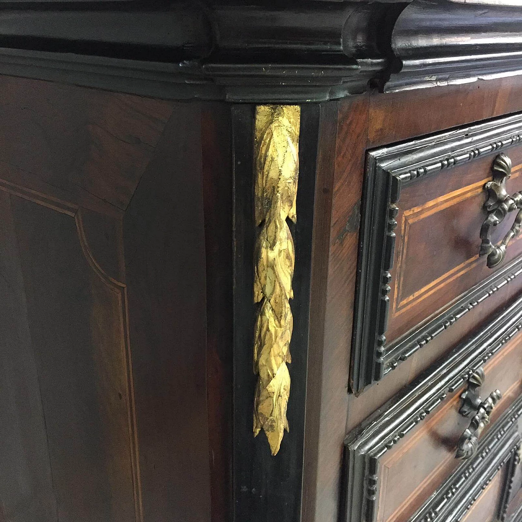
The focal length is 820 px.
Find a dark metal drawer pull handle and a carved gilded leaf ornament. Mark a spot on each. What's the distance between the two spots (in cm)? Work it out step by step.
Dark metal drawer pull handle: at (478, 417), depth ≈ 95.9 cm
Carved gilded leaf ornament: at (274, 264), depth ≈ 63.0 cm
Offset across the image ≈ 30.2 cm
Depth offset = 95.9 − 63.0 = 32.9 cm
Distance = √(offset across the image² + depth offset²) = √(30.2² + 32.9²) = 44.7 cm
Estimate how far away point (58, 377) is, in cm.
86.5
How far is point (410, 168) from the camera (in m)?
0.702
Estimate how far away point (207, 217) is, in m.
0.640
